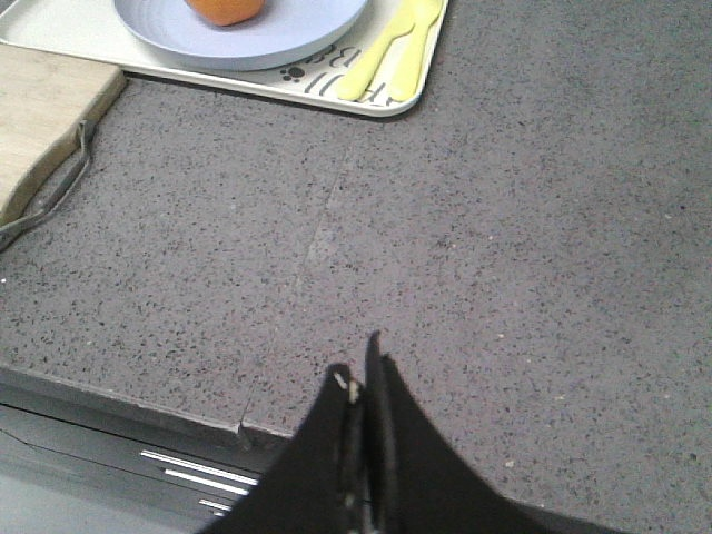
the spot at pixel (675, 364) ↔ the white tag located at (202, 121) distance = can't see any white tag
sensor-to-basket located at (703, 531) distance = not in frame
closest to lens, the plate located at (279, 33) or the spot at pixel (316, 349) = the spot at pixel (316, 349)
